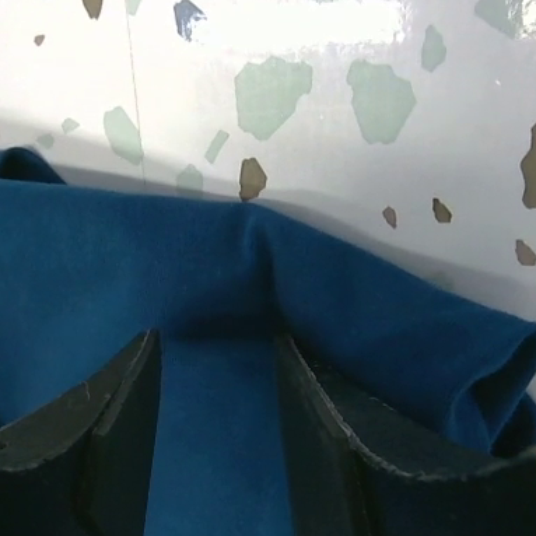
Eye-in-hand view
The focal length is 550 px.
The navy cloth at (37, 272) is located sixty-seven millimetres from the end effector's fingertips.
